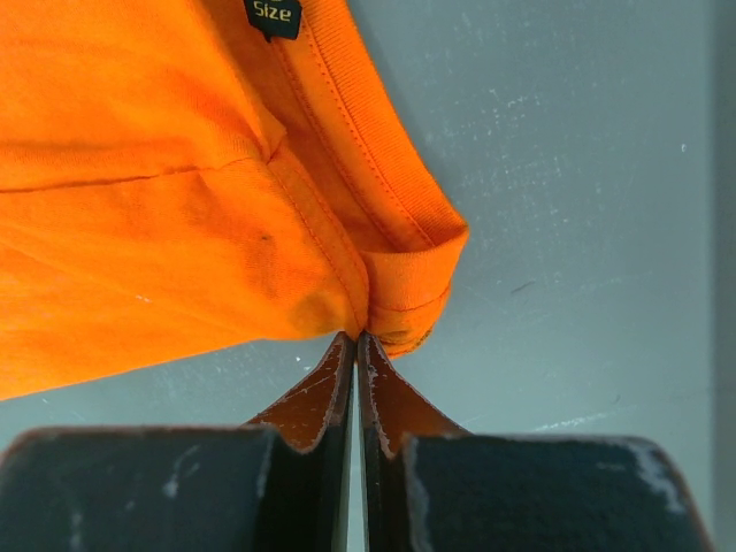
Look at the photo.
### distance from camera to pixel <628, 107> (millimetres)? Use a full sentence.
From the viewpoint of this photo, pixel <628, 107> is 126 mm away.

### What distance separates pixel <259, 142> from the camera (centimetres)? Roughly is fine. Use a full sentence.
The z-distance from the camera to pixel <259, 142> is 13 cm.

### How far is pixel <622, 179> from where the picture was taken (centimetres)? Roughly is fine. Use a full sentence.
From the lens, pixel <622, 179> is about 14 cm away.

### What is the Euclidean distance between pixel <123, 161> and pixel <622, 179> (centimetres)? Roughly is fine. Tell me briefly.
Straight-line distance, pixel <123, 161> to pixel <622, 179>: 15 cm.

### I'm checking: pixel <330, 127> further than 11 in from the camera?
no

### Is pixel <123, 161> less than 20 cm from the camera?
yes

